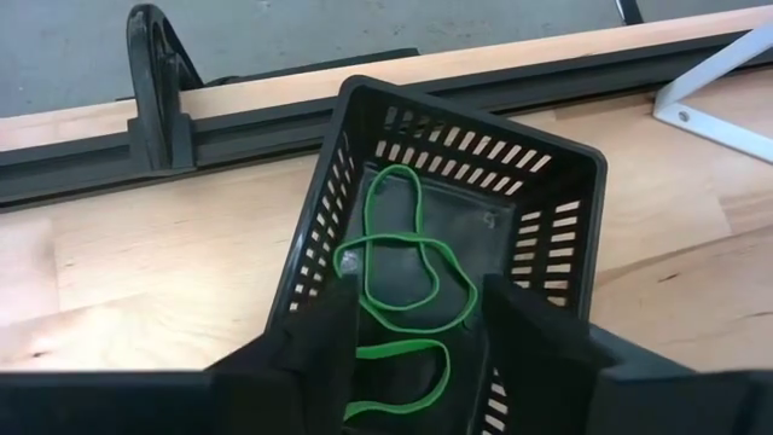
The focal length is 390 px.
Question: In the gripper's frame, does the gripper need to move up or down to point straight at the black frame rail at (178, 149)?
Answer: up

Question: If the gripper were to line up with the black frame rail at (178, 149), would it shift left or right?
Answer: left

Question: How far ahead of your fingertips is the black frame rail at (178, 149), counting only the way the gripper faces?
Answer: 7.0 cm

